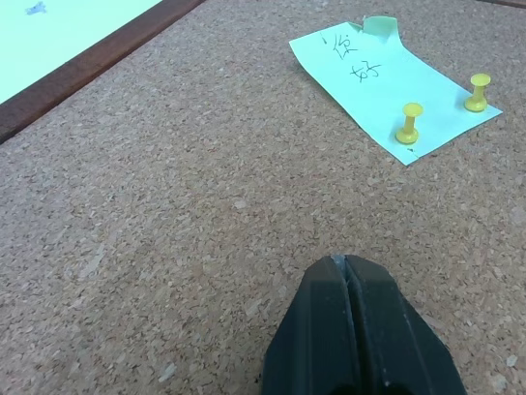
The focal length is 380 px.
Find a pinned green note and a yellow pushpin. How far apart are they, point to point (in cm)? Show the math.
Pinned green note: pixel (362, 65), depth ≈ 16.4 cm
Yellow pushpin: pixel (407, 135), depth ≈ 13.3 cm
Gap in the image plane ≈ 4.0 cm
Depth gap = 16.4 − 13.3 = 3.1 cm
Total distance = √(gap in the image plane² + depth gap²) = √(4.0² + 3.1²) = 5.1 cm
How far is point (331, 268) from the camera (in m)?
0.093
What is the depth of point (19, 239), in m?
0.113
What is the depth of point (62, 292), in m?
0.102
